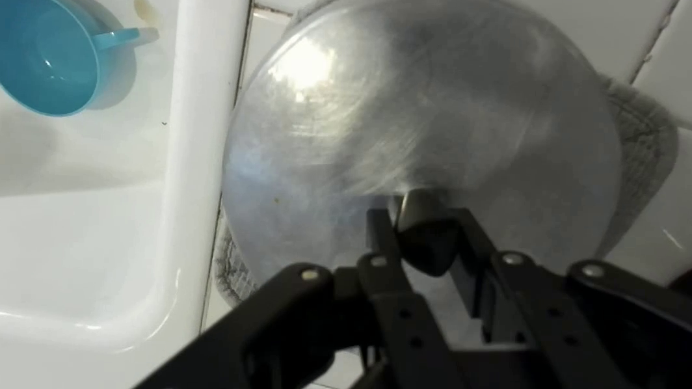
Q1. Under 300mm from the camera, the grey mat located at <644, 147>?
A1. yes

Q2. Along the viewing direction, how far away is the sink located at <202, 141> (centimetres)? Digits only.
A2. 23.2

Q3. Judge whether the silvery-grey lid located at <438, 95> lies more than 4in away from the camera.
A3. yes

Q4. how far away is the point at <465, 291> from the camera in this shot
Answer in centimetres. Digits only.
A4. 14.7

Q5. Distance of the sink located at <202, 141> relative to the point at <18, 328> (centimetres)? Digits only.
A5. 20.1

